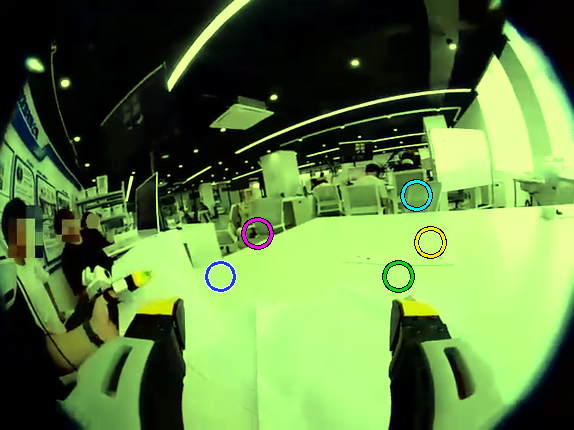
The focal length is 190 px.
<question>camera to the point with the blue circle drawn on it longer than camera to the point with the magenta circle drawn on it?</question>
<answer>No</answer>
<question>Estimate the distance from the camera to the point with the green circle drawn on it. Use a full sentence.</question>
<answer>The distance between the lens and the point with the green circle drawn on it is 334 mm.</answer>
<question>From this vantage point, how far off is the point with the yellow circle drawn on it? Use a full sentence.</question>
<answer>The distance from the camera to the point with the yellow circle drawn on it comes out to 442 mm.</answer>
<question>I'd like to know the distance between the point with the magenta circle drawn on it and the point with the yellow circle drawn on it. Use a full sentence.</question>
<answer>Between the point with the magenta circle drawn on it and the point with the yellow circle drawn on it, the distance is 2403 mm.</answer>
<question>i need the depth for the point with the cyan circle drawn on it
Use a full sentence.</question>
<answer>Relative to the camera, the point with the cyan circle drawn on it sits at a depth of 1040 mm.</answer>
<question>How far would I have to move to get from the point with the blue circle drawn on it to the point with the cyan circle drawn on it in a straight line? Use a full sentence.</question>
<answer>The vector from the point with the blue circle drawn on it to the point with the cyan circle drawn on it has a length of 1226 mm.</answer>
